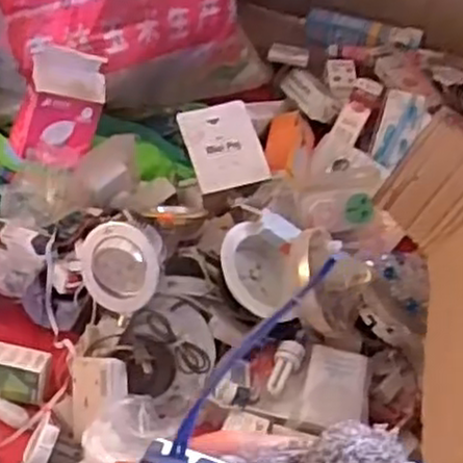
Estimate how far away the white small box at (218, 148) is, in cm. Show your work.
Edge pixels: (210, 106), (237, 188)
Actual size ~ 12.0 cm
Size in the image = sqrt((237 - 210)**2 + (188 - 106)**2) = 86 px
Focal length ~ 780 px
Depth = focal length * actual size / size in the image = 780 * 12.0 / 86 = 108.8 cm
